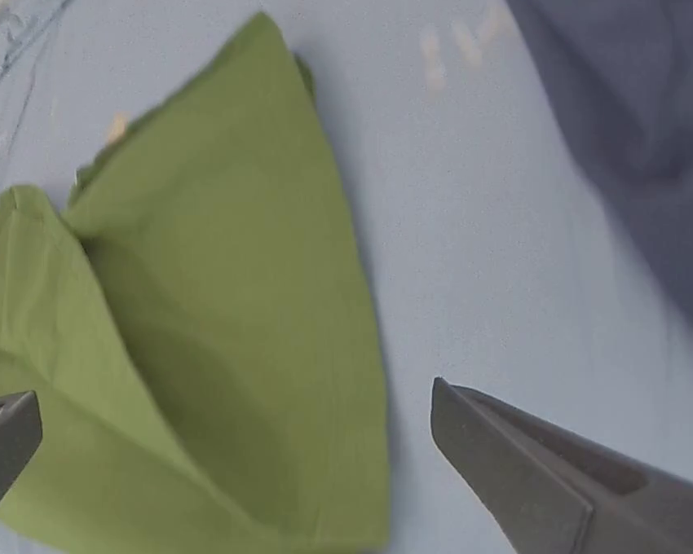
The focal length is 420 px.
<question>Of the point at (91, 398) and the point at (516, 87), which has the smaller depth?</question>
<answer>point at (516, 87)</answer>
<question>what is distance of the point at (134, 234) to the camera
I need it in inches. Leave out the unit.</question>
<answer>10.0</answer>
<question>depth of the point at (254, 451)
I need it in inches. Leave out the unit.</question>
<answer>7.1</answer>
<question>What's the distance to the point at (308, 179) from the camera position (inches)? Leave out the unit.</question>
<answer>7.7</answer>
